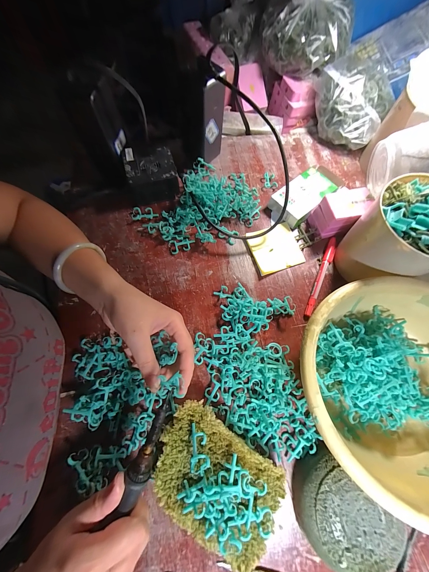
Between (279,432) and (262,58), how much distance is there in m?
0.66

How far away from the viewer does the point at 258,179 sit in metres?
0.40

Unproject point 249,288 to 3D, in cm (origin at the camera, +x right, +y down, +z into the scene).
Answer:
(5.3, 0.4, 33.2)

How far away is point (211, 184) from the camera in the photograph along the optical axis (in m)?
0.36

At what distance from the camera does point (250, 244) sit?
0.35 metres

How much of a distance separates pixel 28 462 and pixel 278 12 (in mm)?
701

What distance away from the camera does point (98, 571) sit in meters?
0.17

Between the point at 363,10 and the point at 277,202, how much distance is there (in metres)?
0.43

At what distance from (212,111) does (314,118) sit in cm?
24.8

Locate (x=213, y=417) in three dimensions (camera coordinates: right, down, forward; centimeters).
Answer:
(-0.1, 14.5, 24.2)

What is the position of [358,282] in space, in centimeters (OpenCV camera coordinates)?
(17.3, -0.4, 26.4)

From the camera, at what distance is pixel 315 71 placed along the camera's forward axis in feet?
1.30

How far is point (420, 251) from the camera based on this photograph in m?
0.23

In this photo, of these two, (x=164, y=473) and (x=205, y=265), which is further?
(x=205, y=265)

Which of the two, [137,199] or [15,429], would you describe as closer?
[15,429]

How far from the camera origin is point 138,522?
187 mm

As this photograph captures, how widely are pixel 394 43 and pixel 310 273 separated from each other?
1.566 feet

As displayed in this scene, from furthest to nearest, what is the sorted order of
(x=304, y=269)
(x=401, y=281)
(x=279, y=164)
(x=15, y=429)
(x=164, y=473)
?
1. (x=279, y=164)
2. (x=304, y=269)
3. (x=401, y=281)
4. (x=164, y=473)
5. (x=15, y=429)

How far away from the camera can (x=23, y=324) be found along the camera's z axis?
20.3 centimetres

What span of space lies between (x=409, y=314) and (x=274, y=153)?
349 mm

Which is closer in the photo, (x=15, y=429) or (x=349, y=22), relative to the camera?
(x=15, y=429)

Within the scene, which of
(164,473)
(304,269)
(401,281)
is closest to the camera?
(164,473)

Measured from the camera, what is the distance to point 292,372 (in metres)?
0.29
